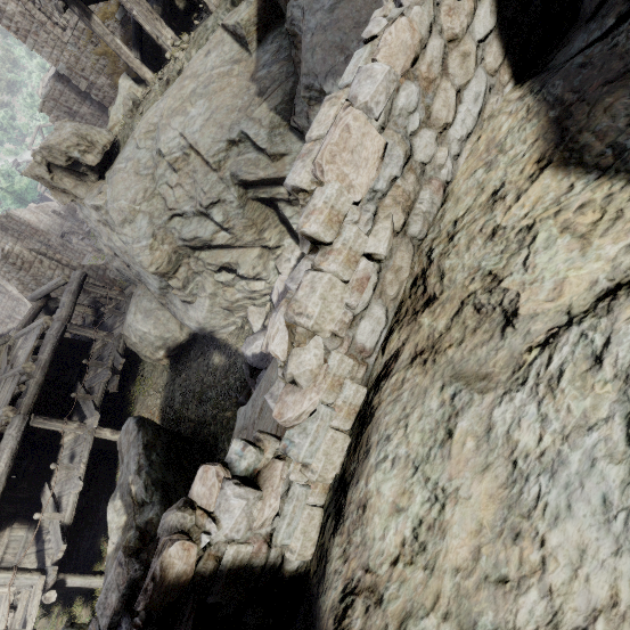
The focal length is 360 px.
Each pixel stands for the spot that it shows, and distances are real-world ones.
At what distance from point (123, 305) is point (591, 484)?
19.0 metres

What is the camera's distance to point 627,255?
1216 mm

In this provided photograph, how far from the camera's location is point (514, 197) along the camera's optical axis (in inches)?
61.3

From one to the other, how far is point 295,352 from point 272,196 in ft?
26.3

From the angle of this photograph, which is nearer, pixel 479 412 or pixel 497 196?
pixel 479 412

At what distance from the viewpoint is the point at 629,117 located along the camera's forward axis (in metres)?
1.45

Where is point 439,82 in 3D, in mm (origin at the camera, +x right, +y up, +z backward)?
(539, 1017, -1625)

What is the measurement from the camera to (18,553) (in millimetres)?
12013

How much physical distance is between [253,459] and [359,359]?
24.4 inches

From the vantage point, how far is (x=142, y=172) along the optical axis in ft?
34.1

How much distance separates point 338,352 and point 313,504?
0.72m

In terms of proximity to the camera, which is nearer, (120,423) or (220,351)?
(220,351)

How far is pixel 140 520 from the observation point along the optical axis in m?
7.90

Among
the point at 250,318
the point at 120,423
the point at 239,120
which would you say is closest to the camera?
the point at 239,120

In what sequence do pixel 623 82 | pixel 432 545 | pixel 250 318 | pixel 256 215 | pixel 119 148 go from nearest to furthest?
1. pixel 432 545
2. pixel 623 82
3. pixel 256 215
4. pixel 250 318
5. pixel 119 148

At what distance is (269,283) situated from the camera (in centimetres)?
1064

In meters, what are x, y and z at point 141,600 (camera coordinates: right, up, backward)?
(-0.56, -0.93, -1.15)

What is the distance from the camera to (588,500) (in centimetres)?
102

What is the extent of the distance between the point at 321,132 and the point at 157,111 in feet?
36.1

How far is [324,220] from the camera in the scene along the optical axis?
131 centimetres

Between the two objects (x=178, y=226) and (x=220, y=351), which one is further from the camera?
(x=220, y=351)

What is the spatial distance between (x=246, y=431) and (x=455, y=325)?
9.13 feet

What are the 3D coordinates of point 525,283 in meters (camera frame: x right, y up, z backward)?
(0.75, 0.11, -1.34)
